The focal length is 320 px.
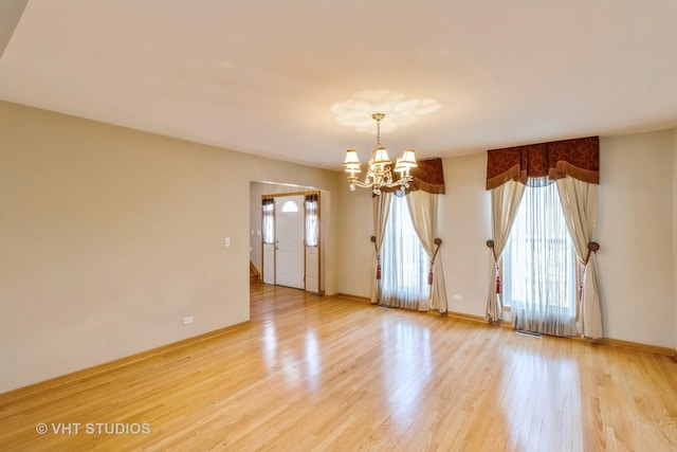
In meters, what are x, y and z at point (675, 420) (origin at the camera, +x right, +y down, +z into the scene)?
(2.65, 1.53, 2.51)

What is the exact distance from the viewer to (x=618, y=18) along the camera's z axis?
167 cm

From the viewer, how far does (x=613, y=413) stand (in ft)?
8.50

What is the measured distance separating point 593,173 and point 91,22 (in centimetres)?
513

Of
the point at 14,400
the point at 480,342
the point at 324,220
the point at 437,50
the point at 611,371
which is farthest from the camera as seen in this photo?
the point at 324,220

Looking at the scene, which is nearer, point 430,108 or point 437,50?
point 437,50

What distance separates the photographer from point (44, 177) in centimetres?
299

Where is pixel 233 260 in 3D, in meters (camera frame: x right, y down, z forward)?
(-1.54, 0.51, 4.64)

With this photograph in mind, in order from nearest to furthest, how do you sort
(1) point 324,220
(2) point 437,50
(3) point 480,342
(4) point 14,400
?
(2) point 437,50
(4) point 14,400
(3) point 480,342
(1) point 324,220

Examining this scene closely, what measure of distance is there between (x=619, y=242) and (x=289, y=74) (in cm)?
440

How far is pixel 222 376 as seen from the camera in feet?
10.7

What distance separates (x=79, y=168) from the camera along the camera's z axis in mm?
3201

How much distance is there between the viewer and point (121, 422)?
249 centimetres

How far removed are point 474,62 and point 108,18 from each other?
2.16 m

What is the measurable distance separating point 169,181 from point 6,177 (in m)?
1.40

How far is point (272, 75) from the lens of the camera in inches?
90.7

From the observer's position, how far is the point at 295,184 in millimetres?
5652

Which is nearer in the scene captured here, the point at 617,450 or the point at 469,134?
the point at 617,450

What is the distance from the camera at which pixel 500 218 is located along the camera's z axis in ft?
15.5

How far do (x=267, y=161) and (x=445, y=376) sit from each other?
3889 millimetres

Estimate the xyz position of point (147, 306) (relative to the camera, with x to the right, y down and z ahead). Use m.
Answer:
(-2.22, 0.94, 3.71)

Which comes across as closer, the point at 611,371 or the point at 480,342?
the point at 611,371

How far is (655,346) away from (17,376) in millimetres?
6695
